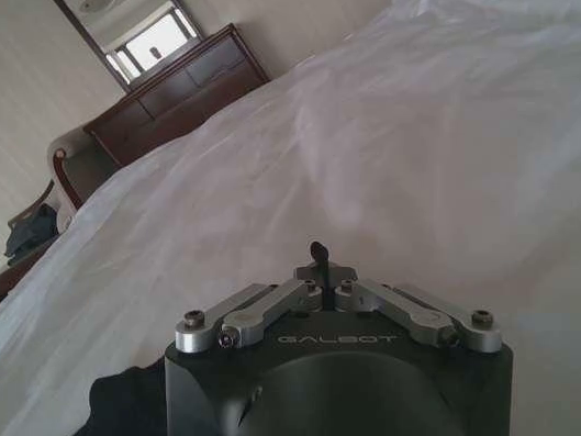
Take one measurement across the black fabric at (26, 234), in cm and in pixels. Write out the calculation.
Physical size ≈ 37.8 cm
Edges: (7, 248), (56, 215)
Size in the image = sqrt((56 - 7)^2 + (248 - 215)^2) = 59 px
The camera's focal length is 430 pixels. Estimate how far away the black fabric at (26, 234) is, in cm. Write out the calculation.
Distance = focal length * physical size / size in the image = 430 * 37.8 / 59 = 275.5 cm
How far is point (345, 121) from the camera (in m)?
0.450
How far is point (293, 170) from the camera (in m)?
0.436
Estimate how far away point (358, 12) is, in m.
3.083
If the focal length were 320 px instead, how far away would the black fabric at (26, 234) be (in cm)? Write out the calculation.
Distance = focal length * physical size / size in the image = 320 * 37.8 / 59 = 205.0 cm
